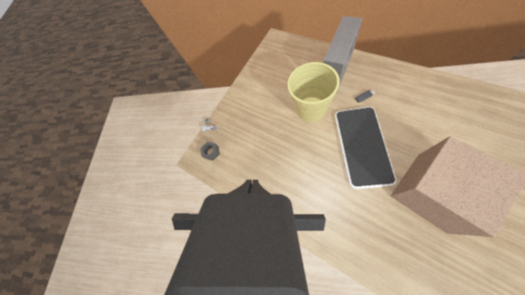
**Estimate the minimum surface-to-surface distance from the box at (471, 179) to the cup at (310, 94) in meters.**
0.153 metres.

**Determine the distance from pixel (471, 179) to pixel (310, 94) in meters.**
0.262 metres.

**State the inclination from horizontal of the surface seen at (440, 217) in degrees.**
90°.

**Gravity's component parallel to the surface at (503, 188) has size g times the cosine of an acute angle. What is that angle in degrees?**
90°.

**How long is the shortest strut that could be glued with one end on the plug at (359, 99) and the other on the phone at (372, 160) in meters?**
0.014 metres.

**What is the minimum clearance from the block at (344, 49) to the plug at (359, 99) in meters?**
0.035 metres.

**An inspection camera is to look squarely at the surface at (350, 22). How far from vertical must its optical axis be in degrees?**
0°.

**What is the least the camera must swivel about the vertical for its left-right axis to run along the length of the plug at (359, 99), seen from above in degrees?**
25°.

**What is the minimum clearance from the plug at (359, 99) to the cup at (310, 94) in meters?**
0.054 metres.

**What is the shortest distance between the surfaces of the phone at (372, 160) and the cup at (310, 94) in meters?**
0.017 metres.

